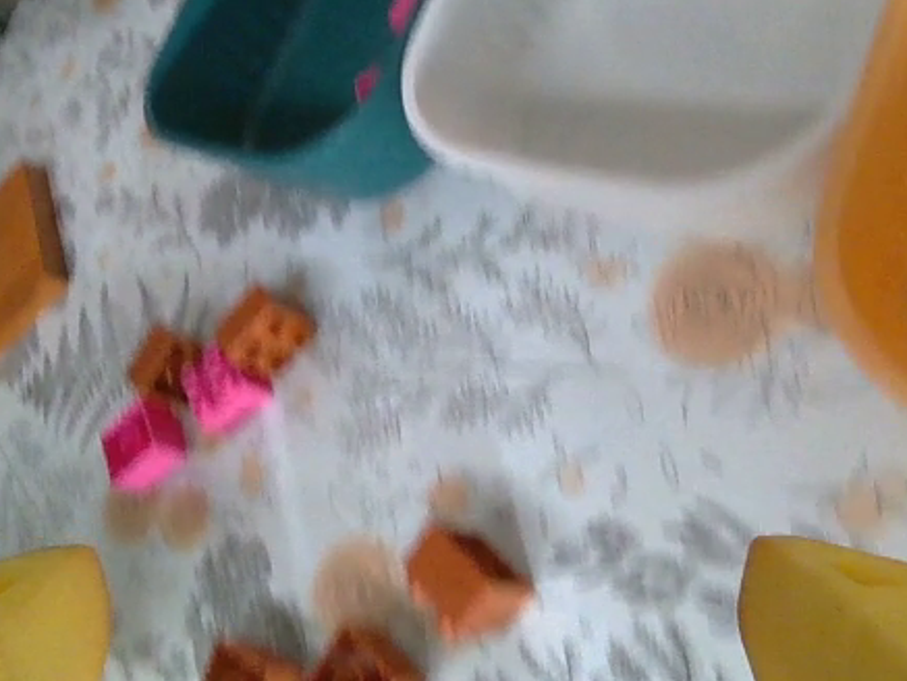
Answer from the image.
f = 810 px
Quick one: the small magenta pink plastic brick at (148,441) wider than 7.2 cm? Answer in JSON.
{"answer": false}
Hey, how would you shift the small magenta pink plastic brick at (148,441) so it ends up where the teal tray at (277,30) is? Use the camera's left/right, up/down and forward/back. In cm, please. Use signs: + is right and down and forward. Answer in JSON.
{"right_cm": 5.0, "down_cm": -21.6, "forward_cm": 6.6}
